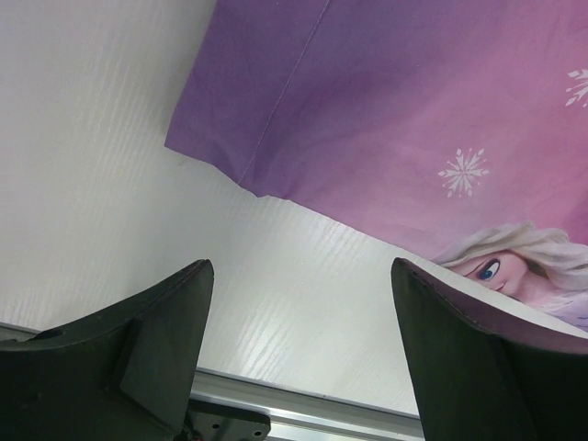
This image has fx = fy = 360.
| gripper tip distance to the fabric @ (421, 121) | 0.122 metres |
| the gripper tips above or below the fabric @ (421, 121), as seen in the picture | below |
